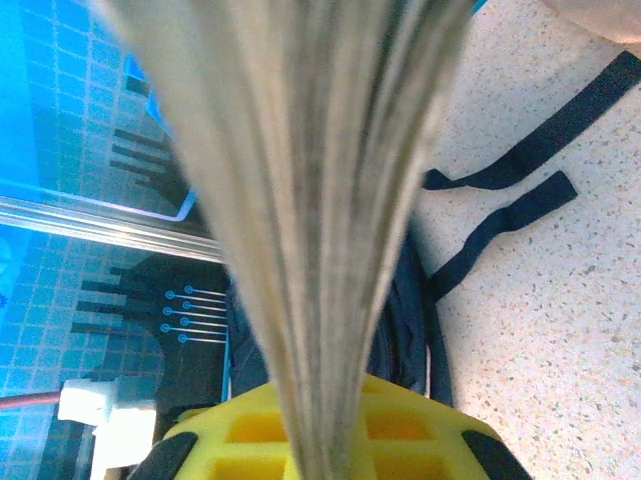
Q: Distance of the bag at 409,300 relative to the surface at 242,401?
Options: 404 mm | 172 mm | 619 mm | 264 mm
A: 264 mm
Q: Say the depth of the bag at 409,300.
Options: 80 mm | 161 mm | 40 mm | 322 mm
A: 322 mm
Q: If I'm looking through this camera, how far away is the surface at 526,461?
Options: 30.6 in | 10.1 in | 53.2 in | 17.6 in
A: 10.1 in
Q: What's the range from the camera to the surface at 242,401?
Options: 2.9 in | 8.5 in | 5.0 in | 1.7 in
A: 2.9 in
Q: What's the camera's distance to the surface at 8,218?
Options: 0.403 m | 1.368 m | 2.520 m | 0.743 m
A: 0.743 m
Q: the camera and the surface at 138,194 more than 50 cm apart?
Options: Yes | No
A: Yes
